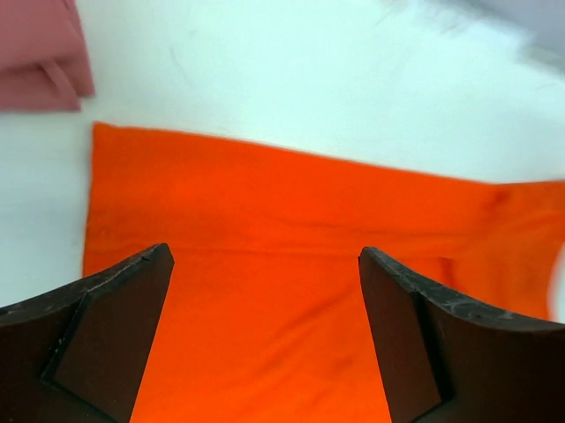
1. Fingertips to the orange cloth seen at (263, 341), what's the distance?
0.238 m.
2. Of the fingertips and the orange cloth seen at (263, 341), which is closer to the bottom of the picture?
The orange cloth seen at (263, 341).
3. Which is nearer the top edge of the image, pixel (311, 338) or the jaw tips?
The jaw tips.
